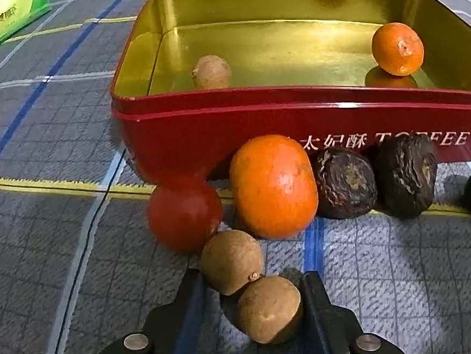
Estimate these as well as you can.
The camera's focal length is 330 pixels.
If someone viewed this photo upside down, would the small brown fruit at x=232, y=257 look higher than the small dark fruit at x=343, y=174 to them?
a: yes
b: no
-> a
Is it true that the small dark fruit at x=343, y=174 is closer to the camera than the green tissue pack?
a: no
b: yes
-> b
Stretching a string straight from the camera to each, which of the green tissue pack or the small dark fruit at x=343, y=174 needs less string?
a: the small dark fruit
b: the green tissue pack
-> a
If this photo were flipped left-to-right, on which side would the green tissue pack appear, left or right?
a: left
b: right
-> b
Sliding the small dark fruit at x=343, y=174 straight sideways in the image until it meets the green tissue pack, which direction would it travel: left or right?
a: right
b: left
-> b
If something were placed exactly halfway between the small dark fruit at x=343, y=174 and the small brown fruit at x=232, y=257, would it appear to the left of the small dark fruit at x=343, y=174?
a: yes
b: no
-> a
